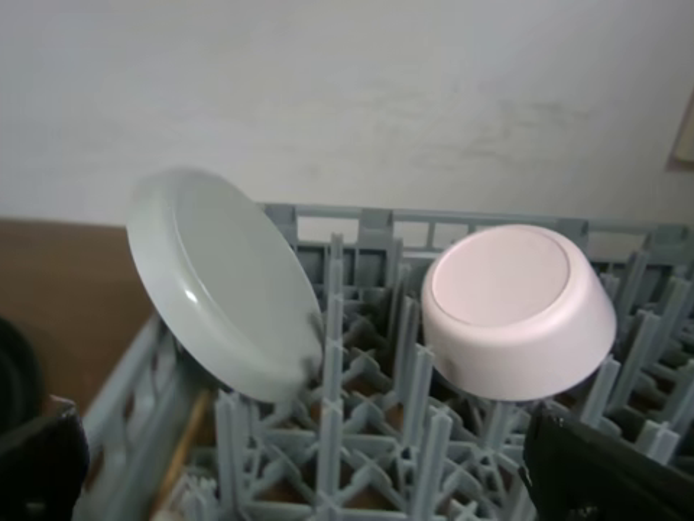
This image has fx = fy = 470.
Need the left-right offset of the wooden stick wrt the fingertips. Use millimeters. Roughly is fine.
Answer:
Left by 80 millimeters
Depth to the wooden stick, please. Use millimeters. Roughly is fine.
Answer:
Roughly 285 millimeters
